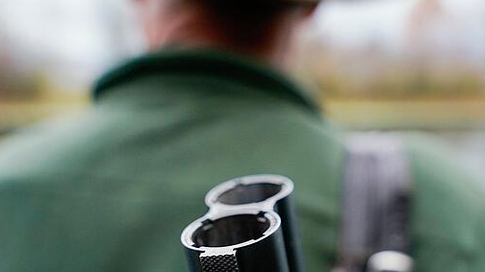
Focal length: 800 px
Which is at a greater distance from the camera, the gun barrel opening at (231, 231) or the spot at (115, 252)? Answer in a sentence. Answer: It's the spot at (115, 252).
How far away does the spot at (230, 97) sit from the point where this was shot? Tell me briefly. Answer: 269 millimetres, roughly.
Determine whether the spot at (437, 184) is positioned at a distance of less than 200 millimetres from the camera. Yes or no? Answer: no
